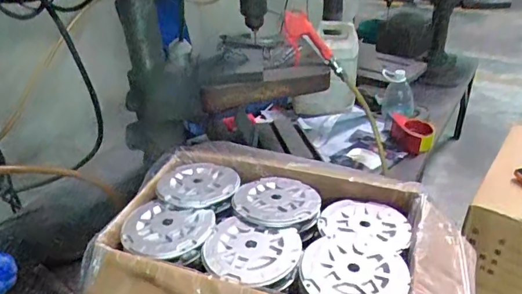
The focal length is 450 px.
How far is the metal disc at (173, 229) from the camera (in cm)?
67.2
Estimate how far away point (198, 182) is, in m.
0.745
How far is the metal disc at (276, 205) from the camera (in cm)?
71.8
